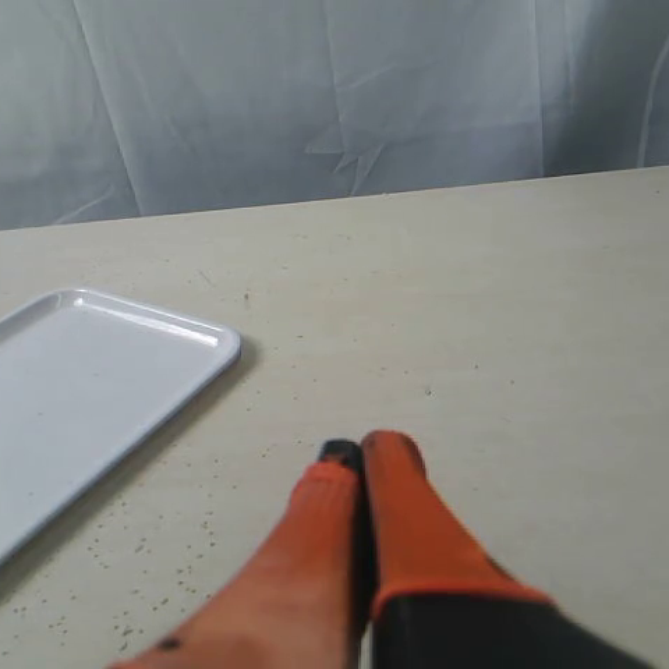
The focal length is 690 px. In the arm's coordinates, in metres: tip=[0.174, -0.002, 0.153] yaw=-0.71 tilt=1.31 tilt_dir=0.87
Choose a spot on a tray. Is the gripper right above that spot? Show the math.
Tray: at (39, 420)
Spot straight below the gripper: below the image
Error right in the image ≈ -0.190 m
Error up in the image ≈ 0.214 m
Image right, in the arm's axes = (cos(yaw), sin(yaw)) = (cos(-0.71), sin(-0.71)) = (0.758, -0.652)
Image up, in the arm's axes = (-sin(yaw), cos(yaw)) = (0.652, 0.758)
Move = error right · image right + error up · image up = -0.190 · (0.758, -0.652) + 0.214 · (0.652, 0.758) = (-0.004, 0.286) m
Target = tip + move = (0.174, -0.002) + (-0.004, 0.286) = (0.170, 0.284) m
Distance to move = √((-0.004)² + 0.286²) = 0.286 m
Lined up (within 0.02 m)? 0.286 ≥ 0.02, so no
